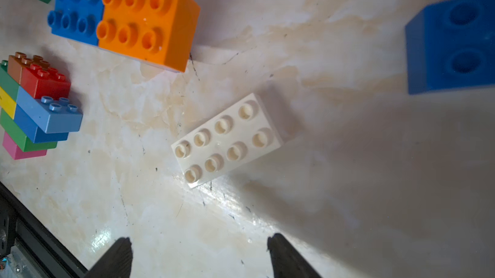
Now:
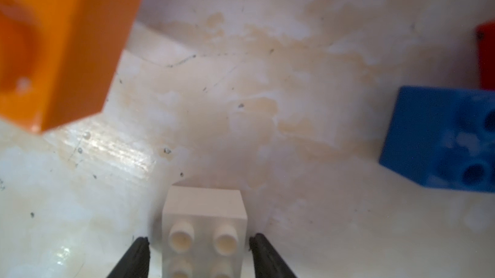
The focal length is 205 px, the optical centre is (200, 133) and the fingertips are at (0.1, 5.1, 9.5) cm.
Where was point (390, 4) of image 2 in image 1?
out of view
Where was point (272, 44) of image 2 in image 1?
[285, 31]
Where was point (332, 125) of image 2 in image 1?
[348, 72]
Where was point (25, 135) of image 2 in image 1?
[155, 120]
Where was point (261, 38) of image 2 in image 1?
[277, 30]
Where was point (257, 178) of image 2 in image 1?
[294, 126]
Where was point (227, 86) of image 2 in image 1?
[260, 65]
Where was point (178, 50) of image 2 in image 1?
[228, 53]
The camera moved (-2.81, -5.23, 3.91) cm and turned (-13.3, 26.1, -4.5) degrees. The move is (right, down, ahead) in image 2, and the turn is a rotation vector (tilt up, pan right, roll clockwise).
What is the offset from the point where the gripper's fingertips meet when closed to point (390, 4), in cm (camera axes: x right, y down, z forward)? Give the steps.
In image 1: out of view, so can't triangulate
Depth ≈ 7.8 cm
Right of the camera ≈ 7.2 cm
Down from the camera ≈ -4.6 cm
Offset = (right, down, depth) - fingertips = (7.2, -4.6, 7.8) - (0.1, 5.1, 9.5) = (7.1, -9.7, -1.7) cm
Would closing now pinch that exact spot? no
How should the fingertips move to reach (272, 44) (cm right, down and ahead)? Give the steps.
In image 1: (285, 31)
Lens distortion: small
Corrected for the turn = (285, 31) rotated by (13.3, -26.1, 4.5) degrees = (202, -20)
Parallax in x = 202 - 272 = -70 px
Pixels from centre = 202 - 200 = 2 px
Depth = (focal length × move right - pixels from centre × move ahead) / parallax = (205 × (-2.81) - 2 × 3.91) / (-70) = (-576.05 - 7.82) / (-70) = -583.87 / (-70) = 8.3 cm
Right of the camera ≈ 2.9 cm
Down from the camera ≈ -3.4 cm
Offset = (right, down, depth) - fingertips = (2.9, -3.4, 8.3) - (0.1, 5.1, 9.5) = (2.8, -8.5, -1.2) cm
Would closing now pinch that exact spot? no
